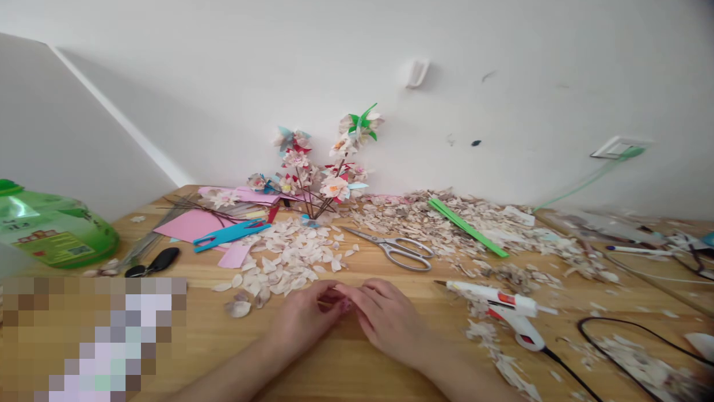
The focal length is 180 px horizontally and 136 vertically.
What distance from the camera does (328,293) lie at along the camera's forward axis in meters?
0.269

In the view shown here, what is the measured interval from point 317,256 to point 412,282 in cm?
19.3

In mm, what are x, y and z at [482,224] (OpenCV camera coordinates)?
(348, 88, 576)

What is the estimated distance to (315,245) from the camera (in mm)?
394

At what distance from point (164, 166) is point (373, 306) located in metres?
0.740

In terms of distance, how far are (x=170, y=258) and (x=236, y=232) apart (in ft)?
0.397

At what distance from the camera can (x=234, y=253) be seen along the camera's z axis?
0.334 metres

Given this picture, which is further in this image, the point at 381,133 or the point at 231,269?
the point at 381,133

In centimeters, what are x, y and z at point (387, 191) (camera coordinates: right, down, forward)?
(9.9, -4.4, 65.4)

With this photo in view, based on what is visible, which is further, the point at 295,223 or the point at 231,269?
the point at 295,223

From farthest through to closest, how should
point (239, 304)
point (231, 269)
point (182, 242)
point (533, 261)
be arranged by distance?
point (533, 261), point (182, 242), point (231, 269), point (239, 304)

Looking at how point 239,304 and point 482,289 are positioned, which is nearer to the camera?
point 239,304

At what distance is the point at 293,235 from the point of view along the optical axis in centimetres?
41.3

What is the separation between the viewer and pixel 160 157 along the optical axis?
47.3 cm

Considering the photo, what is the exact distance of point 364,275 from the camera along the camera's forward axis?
1.157 feet

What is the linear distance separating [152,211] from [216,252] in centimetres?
27.3

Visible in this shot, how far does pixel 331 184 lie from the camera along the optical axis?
0.422 meters

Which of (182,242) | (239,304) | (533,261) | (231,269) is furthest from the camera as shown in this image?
(533,261)

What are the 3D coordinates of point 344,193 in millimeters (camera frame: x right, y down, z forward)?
(-30, -23, 416)

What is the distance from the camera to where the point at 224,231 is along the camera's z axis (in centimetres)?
36.6

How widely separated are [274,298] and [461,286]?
0.999 ft

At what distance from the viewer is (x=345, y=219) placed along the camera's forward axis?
1.652 ft

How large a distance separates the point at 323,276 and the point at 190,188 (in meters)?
0.561
